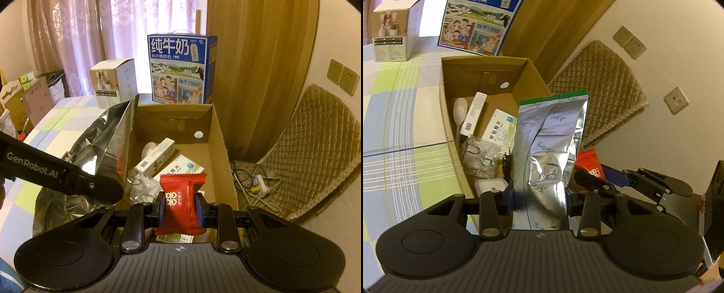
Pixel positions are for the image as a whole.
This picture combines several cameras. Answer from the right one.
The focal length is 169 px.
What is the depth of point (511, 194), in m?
0.114
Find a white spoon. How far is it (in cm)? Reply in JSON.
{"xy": [459, 110], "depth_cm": 33.6}
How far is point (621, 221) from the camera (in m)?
0.065
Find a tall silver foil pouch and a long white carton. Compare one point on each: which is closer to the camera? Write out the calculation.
Tall silver foil pouch: at (550, 144), depth ≈ 12.0 cm
Long white carton: at (474, 113), depth ≈ 32.9 cm
Depths: 12.0 < 32.9
Answer: tall silver foil pouch
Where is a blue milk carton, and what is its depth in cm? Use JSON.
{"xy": [476, 25], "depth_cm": 37.8}
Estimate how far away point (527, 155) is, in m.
0.125
